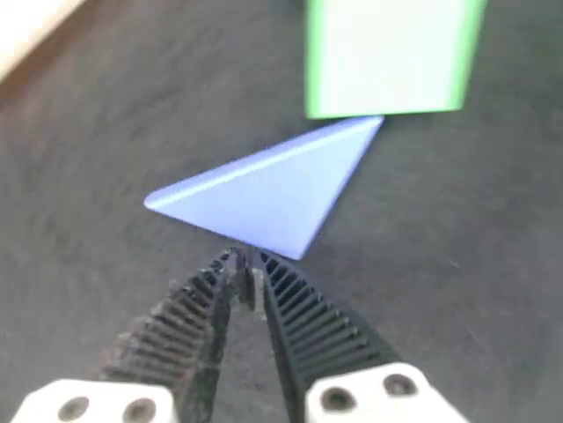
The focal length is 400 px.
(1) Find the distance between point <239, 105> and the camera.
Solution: It's 11.0 centimetres away.
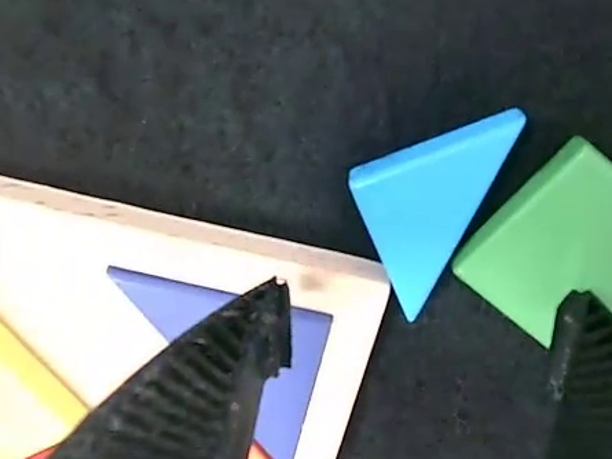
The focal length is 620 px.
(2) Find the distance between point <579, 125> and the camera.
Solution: It's 11.7 centimetres away.
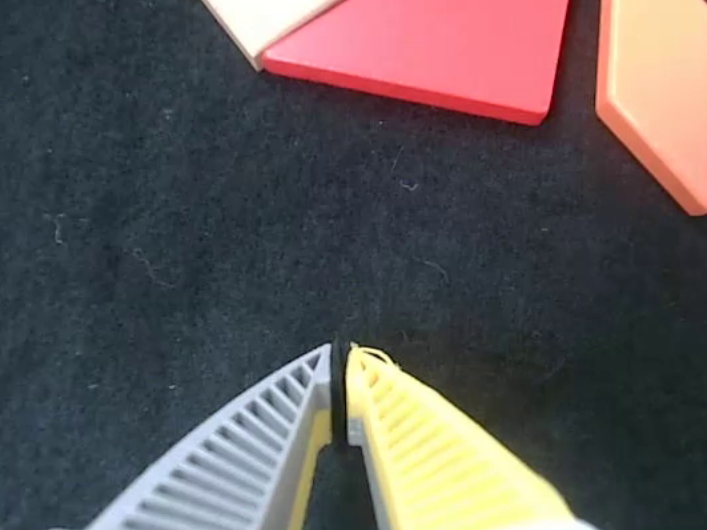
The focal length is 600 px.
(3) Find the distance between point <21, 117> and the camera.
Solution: It's 15.4 centimetres away.
